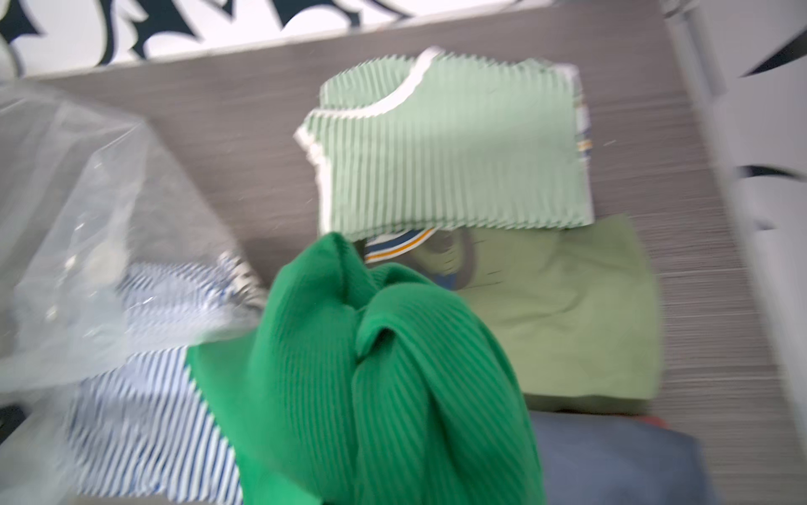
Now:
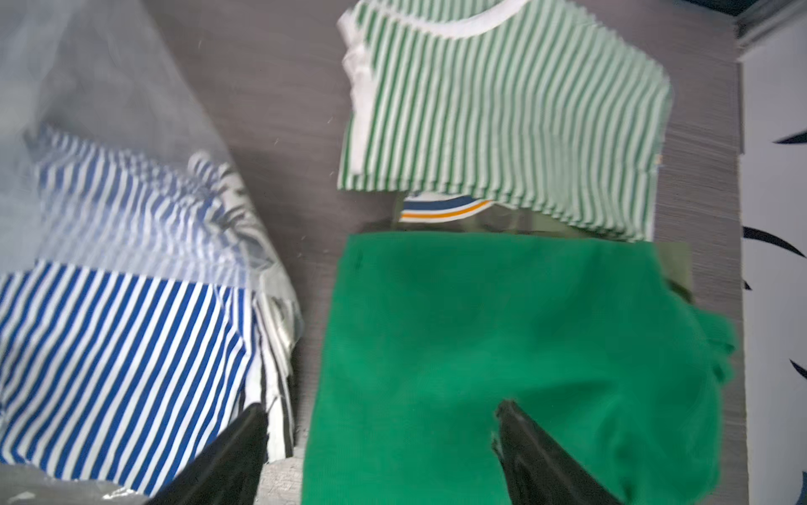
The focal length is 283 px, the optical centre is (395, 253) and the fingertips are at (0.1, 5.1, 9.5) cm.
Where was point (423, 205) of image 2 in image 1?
[381, 246]
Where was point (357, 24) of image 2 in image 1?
[308, 131]
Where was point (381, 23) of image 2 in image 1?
[326, 123]
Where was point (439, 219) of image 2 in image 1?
[395, 253]
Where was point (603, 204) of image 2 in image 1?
[534, 203]
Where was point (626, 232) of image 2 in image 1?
[562, 221]
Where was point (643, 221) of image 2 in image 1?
[579, 206]
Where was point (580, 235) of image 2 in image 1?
[526, 233]
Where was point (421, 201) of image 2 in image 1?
[379, 243]
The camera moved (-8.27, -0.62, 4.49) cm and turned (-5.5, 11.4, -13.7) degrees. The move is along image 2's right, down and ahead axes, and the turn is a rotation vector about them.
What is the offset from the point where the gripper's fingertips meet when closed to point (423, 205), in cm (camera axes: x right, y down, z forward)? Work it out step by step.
In image 1: (381, 246)
Lens distortion: small
With the camera's turn undone = (381, 246) rotated by (5.5, -11.4, 13.7) degrees = (329, 208)
Parallax in x = 329 - 423 = -94 px
Pixels from centre = 329 - 395 = -66 px
Depth = (focal length * move right - pixels from centre * move ahead) / parallax = (283 * (-8.27) - (-66) * 4.49) / (-94) = (-2340.41 - (-296.34)) / (-94) = -2044.07 / (-94) = 21.7 cm
Right of the camera: about 2.2 cm
Down from the camera: about -3.4 cm
From the fingertips = (right, down, depth) - fingertips = (2.2, -3.4, 21.7) - (0.1, 5.1, 9.5) = (2.1, -8.5, 12.2) cm
Is that point where the fingertips would close? no
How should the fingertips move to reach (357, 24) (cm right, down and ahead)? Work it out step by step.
In image 1: (308, 131)
Lens distortion: small
With the camera's turn undone = (308, 131) rotated by (5.5, -11.4, 13.7) degrees = (276, 59)
Parallax in x = 276 - 357 = -81 px
Pixels from centre = 276 - 395 = -119 px
Depth = (focal length * move right - pixels from centre * move ahead) / parallax = (283 * (-8.27) - (-119) * 4.49) / (-81) = (-2340.41 - (-534.31)) / (-81) = -1806.1 / (-81) = 22.3 cm
Right of the camera: about -3.0 cm
Down from the camera: about -16.8 cm
From the fingertips = (right, down, depth) - fingertips = (-3.0, -16.8, 22.3) - (0.1, 5.1, 9.5) = (-3.1, -21.9, 12.8) cm
Is that point where the fingertips would close? no
